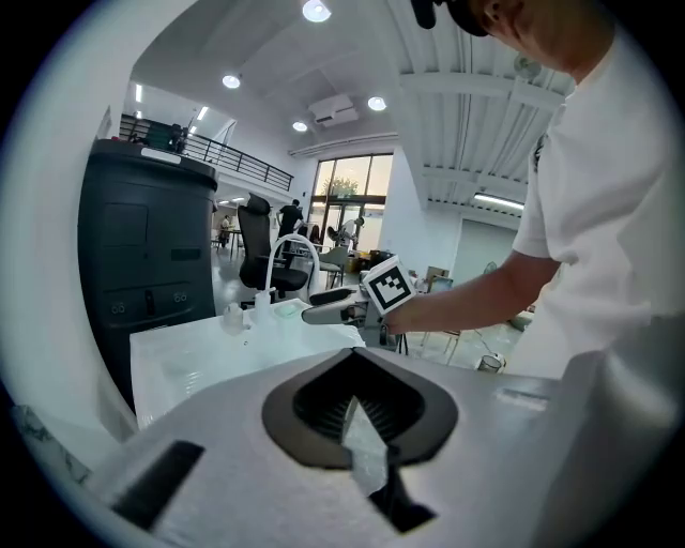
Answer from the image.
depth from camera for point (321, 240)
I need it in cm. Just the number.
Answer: 608.2
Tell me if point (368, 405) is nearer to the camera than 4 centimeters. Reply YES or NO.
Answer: NO
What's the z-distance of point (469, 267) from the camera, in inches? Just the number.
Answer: 148.0
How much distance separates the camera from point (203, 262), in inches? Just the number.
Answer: 20.7
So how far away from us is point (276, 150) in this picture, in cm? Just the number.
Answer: 499.3
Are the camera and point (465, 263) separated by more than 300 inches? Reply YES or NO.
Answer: NO
